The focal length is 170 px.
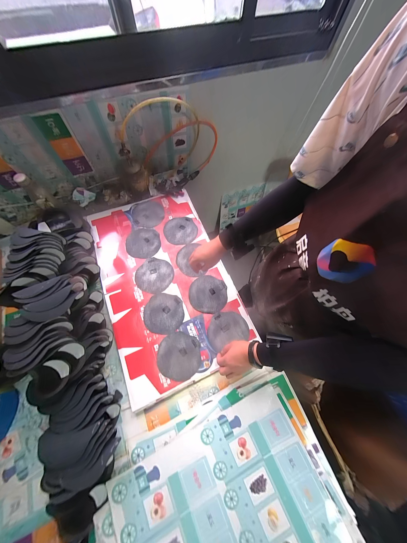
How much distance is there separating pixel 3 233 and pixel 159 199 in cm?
72.9

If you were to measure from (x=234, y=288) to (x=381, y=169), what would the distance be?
52.7cm

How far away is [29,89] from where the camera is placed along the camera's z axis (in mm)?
572

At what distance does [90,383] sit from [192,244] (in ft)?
1.932

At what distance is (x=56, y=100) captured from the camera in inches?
23.66

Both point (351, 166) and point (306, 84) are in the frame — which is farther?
point (306, 84)

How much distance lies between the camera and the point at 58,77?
0.552m

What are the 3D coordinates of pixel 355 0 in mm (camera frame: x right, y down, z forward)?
(594, -1059, 674)

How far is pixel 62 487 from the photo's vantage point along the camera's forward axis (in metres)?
0.410

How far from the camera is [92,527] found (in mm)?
452

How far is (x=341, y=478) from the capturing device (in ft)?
2.044

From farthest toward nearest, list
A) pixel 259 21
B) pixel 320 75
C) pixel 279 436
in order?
pixel 320 75 > pixel 259 21 > pixel 279 436

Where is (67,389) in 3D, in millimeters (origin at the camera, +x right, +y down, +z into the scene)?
(-384, 333, 485)

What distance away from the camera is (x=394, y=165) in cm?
19.5

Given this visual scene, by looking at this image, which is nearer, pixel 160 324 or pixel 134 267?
pixel 160 324

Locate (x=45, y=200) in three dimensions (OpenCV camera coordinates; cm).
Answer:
(-64.4, -28.9, 70.3)

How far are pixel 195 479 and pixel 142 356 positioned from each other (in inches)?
14.19

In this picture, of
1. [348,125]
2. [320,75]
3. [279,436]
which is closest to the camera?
[348,125]

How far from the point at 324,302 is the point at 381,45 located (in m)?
0.333

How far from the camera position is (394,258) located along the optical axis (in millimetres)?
211

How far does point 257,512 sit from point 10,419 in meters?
0.758

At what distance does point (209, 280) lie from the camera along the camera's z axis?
69.3 centimetres
